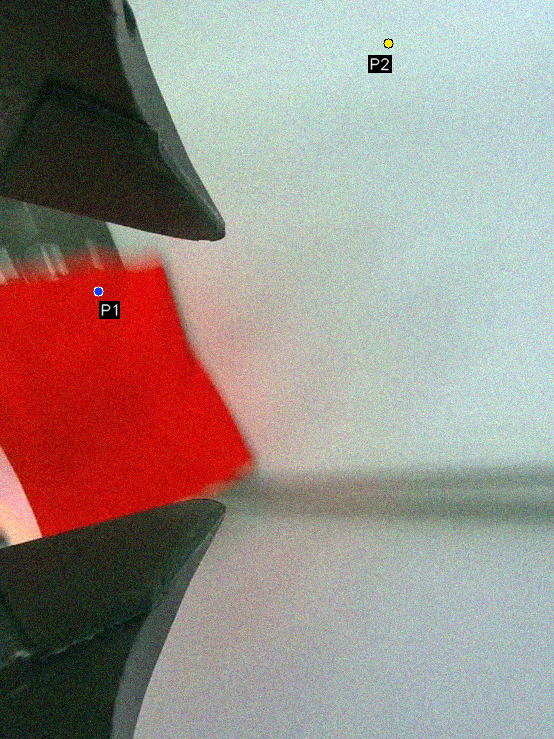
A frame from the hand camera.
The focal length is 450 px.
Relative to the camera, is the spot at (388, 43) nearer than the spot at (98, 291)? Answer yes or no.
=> Yes.
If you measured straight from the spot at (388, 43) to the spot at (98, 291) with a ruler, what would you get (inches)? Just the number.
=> 12.8
